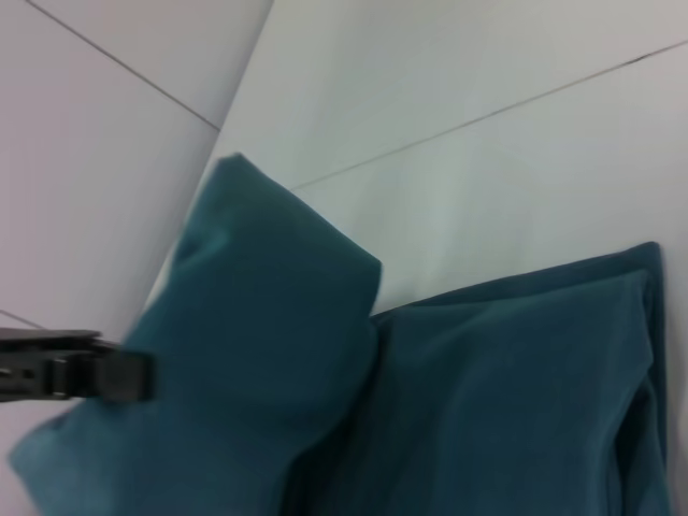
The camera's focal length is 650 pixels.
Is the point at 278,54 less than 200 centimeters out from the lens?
yes

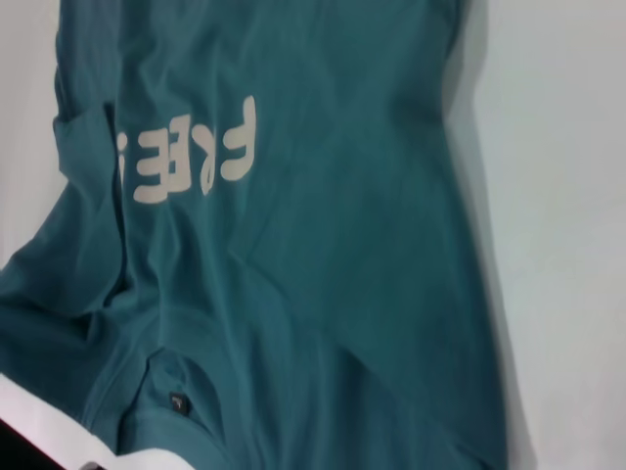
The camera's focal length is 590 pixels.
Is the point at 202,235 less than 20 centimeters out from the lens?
no

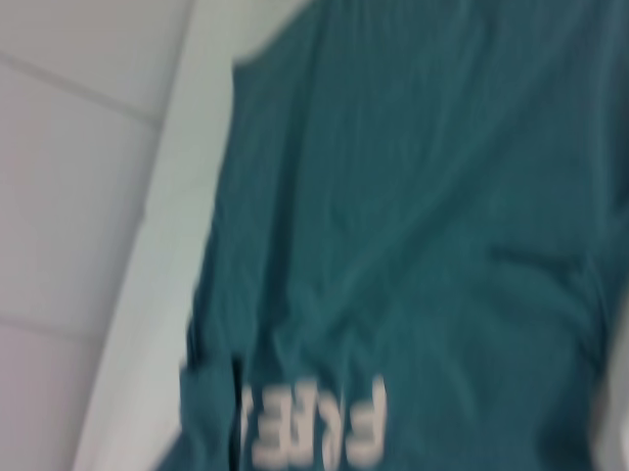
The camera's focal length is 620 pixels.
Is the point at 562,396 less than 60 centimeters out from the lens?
yes

